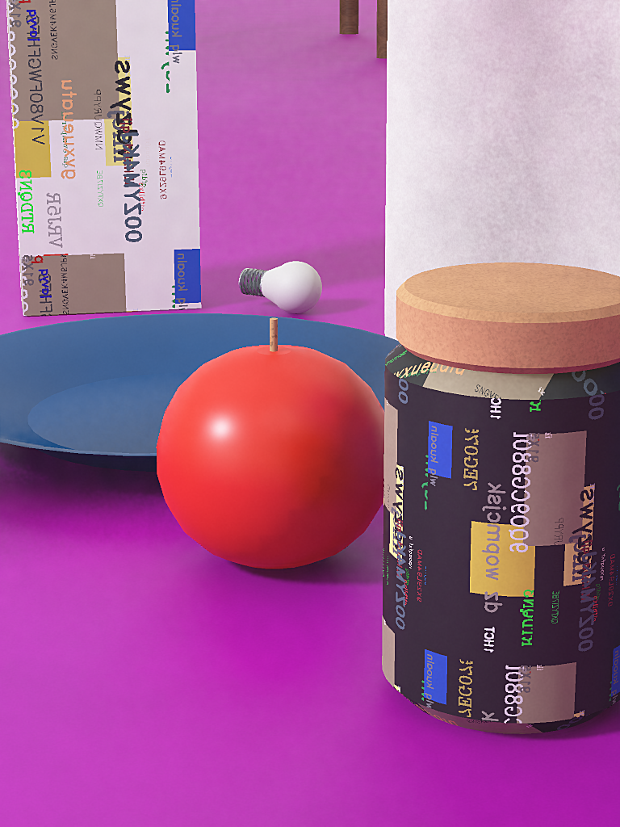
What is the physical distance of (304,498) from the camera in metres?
0.525

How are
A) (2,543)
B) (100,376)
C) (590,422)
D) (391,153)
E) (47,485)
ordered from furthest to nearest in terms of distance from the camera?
(391,153), (100,376), (47,485), (2,543), (590,422)

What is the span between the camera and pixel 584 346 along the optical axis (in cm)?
42.0

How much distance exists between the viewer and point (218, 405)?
1.738ft

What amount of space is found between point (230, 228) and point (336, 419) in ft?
1.964

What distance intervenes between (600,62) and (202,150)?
783 mm

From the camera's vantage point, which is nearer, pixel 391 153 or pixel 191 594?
pixel 191 594

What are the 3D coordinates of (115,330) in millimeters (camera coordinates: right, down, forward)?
(-87, -37, 791)

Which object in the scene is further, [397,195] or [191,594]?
[397,195]

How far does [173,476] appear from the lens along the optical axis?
53.9cm

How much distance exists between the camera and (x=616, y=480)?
1.419 feet

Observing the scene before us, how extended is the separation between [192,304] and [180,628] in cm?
40.4

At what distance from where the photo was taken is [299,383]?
1.744 feet

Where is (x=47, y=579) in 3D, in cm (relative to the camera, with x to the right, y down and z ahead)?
(-8.2, 5.2, 55.1)

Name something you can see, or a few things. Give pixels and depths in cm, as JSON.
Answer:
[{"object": "bulb", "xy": [284, 286], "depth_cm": 87.8}]

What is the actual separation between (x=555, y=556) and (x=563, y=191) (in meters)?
0.319

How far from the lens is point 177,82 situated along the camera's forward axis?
0.867 meters

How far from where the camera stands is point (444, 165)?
785mm
